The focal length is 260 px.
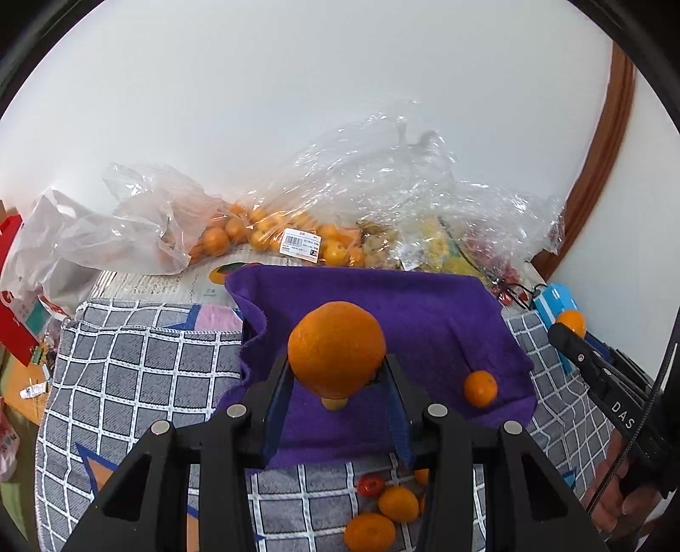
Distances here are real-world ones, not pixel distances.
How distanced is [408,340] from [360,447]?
15.3cm

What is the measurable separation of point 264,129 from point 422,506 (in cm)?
48.0

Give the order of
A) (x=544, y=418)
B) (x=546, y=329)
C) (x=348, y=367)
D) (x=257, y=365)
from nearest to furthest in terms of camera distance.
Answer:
(x=348, y=367)
(x=257, y=365)
(x=544, y=418)
(x=546, y=329)

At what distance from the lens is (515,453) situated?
0.052 m

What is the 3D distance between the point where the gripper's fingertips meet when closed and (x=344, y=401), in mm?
114

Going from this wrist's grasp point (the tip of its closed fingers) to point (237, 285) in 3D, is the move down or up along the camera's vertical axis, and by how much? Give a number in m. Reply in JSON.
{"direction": "up", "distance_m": 0.045}

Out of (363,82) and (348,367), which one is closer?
(348,367)

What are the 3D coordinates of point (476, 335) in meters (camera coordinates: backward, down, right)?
(-0.323, 0.056, 0.196)

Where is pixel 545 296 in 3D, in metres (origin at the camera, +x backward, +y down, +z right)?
(-0.358, 0.003, 0.376)

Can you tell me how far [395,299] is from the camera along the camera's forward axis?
34.1 cm

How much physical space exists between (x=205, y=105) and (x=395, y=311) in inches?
15.42

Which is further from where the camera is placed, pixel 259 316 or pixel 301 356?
pixel 259 316

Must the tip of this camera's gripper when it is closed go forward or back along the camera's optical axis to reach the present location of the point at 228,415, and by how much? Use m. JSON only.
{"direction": "back", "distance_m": 0.058}

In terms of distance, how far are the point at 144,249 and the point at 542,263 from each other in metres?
0.845

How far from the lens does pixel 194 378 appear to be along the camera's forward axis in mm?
224

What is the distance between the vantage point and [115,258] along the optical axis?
18.5 cm

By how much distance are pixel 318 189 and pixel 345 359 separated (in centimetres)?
28.9

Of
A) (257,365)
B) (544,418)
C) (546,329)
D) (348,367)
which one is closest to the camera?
(348,367)

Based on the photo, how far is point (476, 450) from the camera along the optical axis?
62 millimetres

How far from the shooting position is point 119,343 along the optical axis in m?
0.209

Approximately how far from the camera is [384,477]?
7.64 inches

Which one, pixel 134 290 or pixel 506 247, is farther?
pixel 506 247

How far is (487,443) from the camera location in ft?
0.206

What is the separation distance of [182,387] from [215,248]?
0.654ft

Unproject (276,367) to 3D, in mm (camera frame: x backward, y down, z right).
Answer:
(-102, 30, -24)

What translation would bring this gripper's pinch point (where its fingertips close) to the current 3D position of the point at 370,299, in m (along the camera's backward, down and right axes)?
(-0.203, -0.029, 0.045)

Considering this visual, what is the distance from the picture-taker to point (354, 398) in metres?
0.244
